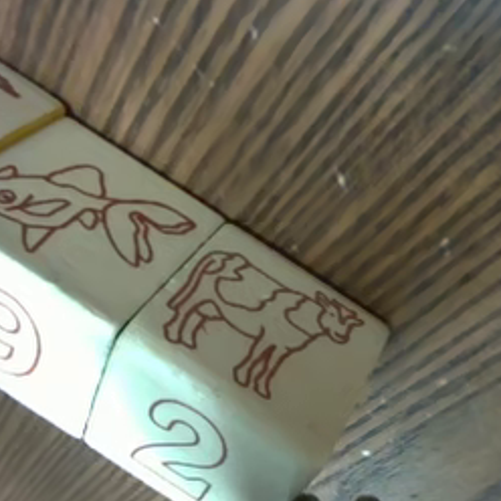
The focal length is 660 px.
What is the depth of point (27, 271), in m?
0.084
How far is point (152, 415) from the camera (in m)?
0.090
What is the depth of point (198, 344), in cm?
8.7
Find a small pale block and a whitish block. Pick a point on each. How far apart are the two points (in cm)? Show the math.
Small pale block: pixel (57, 233), depth ~ 8.9 cm
Whitish block: pixel (245, 352), depth ~ 8.9 cm
Difference in the image plane ~ 3.0 cm
Depth difference = 8.9 - 8.9 = 0.0 cm
Total distance = sqrt(difference in the image plane**2 + depth difference**2) = sqrt(3.0**2 + 0.0**2) = 3.0 cm
